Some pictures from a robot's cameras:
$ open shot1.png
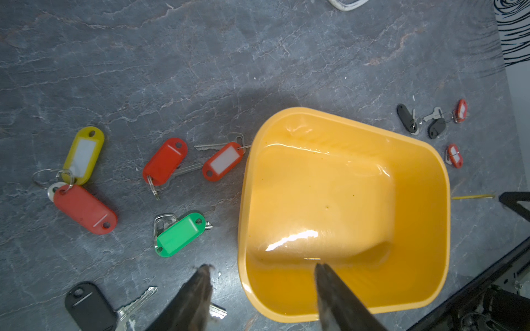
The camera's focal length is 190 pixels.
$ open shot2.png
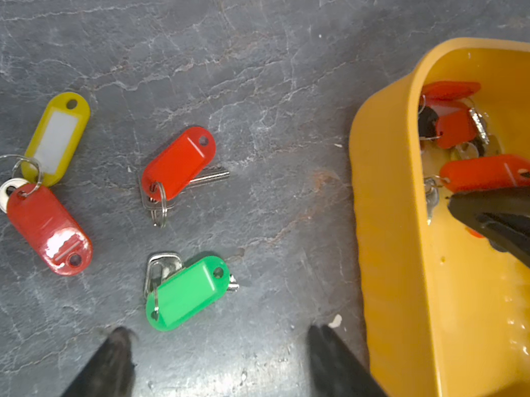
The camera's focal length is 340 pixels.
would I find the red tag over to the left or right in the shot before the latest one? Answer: left
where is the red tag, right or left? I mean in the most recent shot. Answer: left
